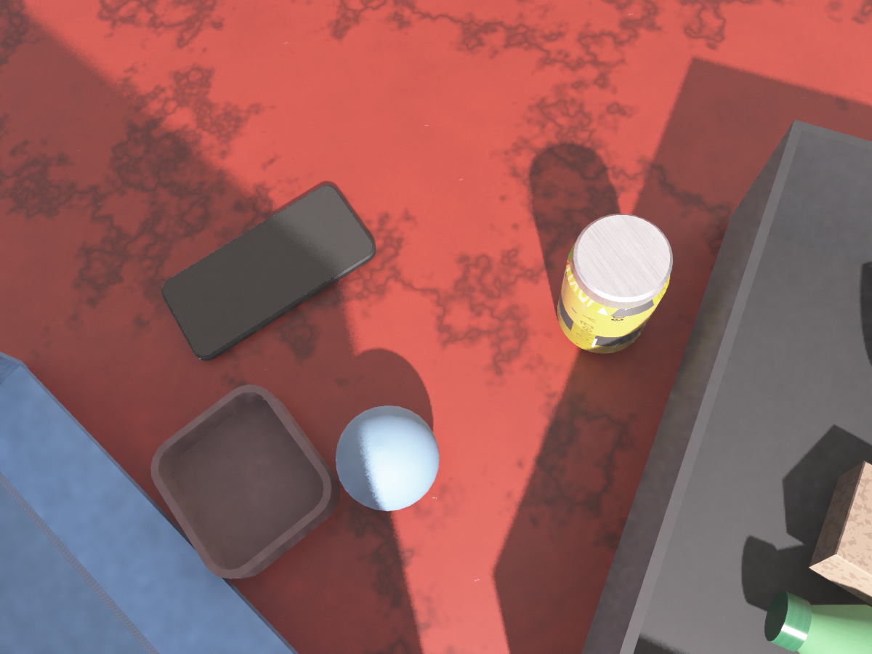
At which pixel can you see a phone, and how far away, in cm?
[267,272], 52.7 cm

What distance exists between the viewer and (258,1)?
0.627 meters

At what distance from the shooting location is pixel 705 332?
427 mm

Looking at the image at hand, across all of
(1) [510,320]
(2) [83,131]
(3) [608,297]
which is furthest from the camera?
(2) [83,131]

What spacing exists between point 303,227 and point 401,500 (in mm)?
230

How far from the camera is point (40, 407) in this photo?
50.7 centimetres

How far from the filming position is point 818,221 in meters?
0.471

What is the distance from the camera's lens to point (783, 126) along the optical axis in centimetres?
53.8

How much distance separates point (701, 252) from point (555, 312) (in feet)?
0.384

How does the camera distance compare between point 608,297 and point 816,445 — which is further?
point 816,445

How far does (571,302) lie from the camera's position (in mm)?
438

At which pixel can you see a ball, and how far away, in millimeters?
(387, 458), 415 millimeters

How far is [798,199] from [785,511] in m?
0.203

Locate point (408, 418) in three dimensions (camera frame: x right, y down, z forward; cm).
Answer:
(-1.7, 5.8, 43.4)

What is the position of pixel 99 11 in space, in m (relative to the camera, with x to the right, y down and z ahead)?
(-0.311, -0.292, 0.640)

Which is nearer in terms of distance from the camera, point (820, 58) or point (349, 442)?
point (349, 442)

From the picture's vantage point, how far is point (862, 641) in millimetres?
374

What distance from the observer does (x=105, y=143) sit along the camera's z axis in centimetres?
59.0

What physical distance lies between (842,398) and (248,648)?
422 millimetres
